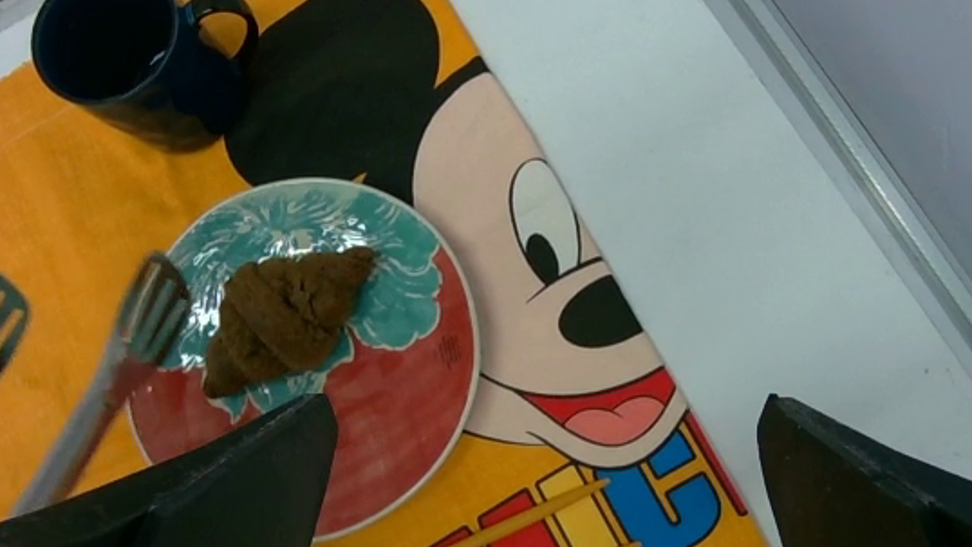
Query: Is the plate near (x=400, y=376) to your left, gripper-wise?
Result: yes
Query: The plate: how far in front of the fingers, along the direction the hand points? I need it in centimeters. Use a full sentence.
Result: The gripper's remaining advance to be level with the plate is 16.7 cm.
